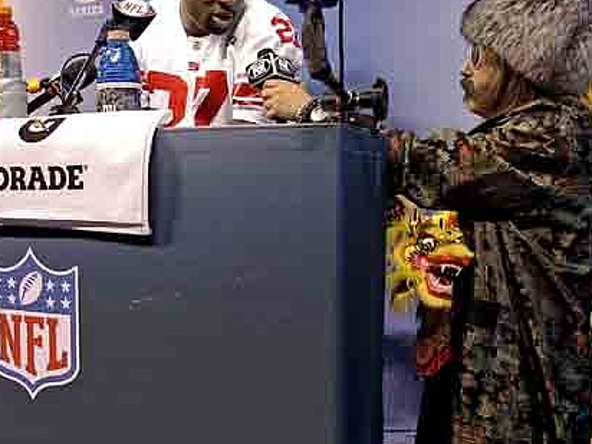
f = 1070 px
The true width of the microphone at x=119, y=19 is 0.09 m.
The physical length of the microphone at x=119, y=19 comes to roughly 0.35 m.
The black microphone at x=59, y=82 is approximately 0.05 m in width.
The camera sees the microphone at x=119, y=19 at a depth of 2.71 m.
